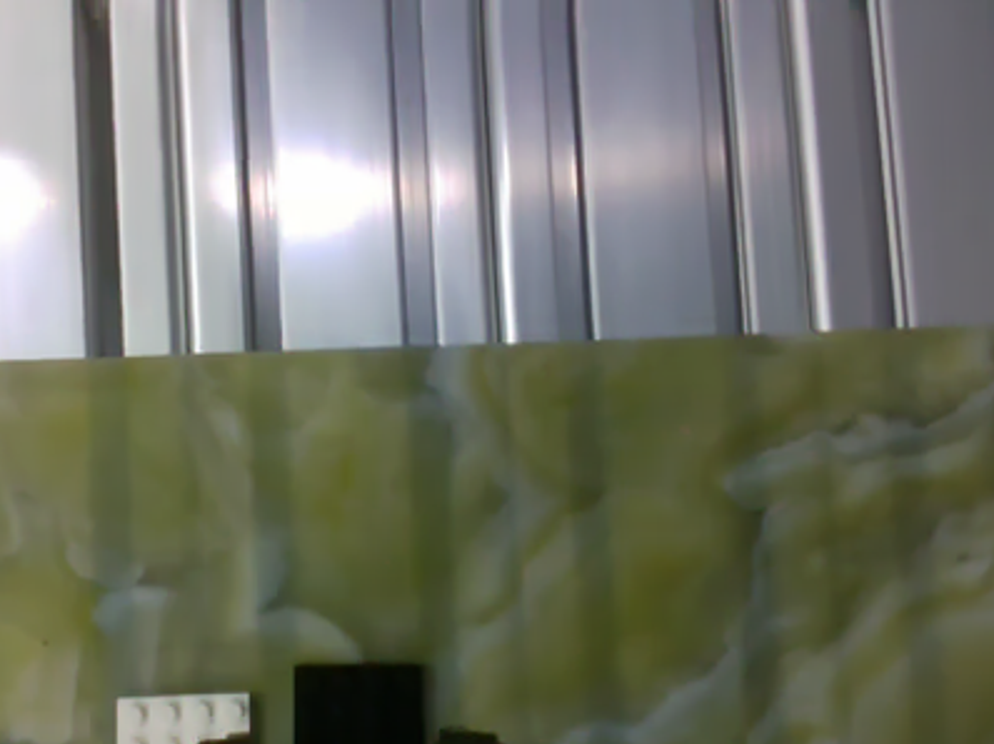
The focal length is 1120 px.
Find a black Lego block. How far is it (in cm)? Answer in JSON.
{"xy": [355, 700], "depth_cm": 27.5}
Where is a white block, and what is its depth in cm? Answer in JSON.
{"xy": [163, 722], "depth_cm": 27.2}
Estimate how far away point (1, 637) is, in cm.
27.7
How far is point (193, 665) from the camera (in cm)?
27.8
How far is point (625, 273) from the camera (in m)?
0.29
